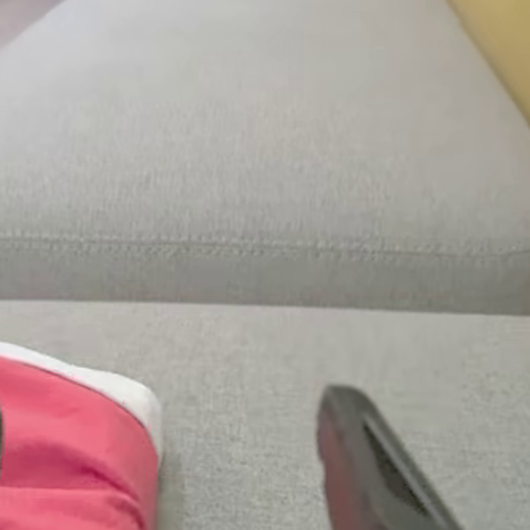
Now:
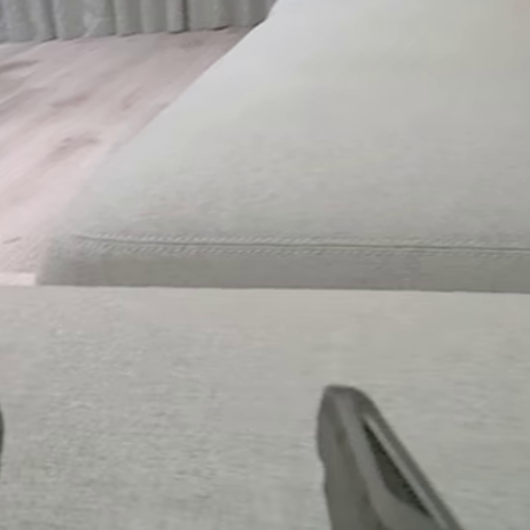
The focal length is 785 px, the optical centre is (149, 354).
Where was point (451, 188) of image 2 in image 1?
[220, 180]
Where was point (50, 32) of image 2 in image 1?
out of view
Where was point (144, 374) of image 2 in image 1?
out of view
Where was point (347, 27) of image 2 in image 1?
out of view
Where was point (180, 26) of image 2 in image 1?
out of view
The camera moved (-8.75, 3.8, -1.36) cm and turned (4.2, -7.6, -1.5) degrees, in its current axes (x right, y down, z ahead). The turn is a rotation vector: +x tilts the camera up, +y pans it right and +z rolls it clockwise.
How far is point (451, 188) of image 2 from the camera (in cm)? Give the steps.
Match in image 1: (220, 180)
Lens distortion: small
With the camera's turn undone = (220, 180) rotated by (-4.2, 7.6, 1.5) degrees = (329, 240)
Disparity in x = 329 - 451 = -122 px
Pixels from centre = 329 - 149 = 180 px
Depth = (focal length × move right - pixels from centre × move ahead) / disparity = (785 × (-8.75) - 180 × (-1.36)) / (-122) = (-6868.75 - (-244.8)) / (-122) = -6623.95 / (-122) = 54.3 cm
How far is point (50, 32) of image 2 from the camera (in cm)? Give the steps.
Match in image 1: out of view, so can't triangulate
Estimated depth ≈ 370.4 cm
